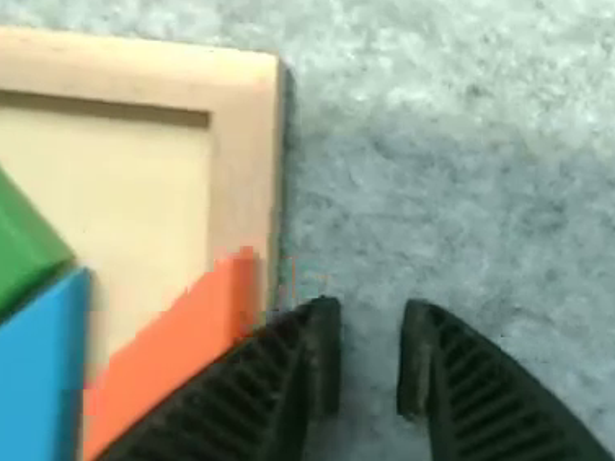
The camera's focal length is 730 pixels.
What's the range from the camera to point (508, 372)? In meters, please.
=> about 0.103 meters
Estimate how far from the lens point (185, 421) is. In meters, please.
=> about 0.096 meters
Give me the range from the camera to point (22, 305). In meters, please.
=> about 0.125 meters
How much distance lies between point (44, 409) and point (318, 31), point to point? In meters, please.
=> about 0.074 meters
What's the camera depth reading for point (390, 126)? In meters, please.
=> about 0.118 meters
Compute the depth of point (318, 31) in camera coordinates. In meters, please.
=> about 0.117 meters
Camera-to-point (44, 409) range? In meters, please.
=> about 0.123 meters
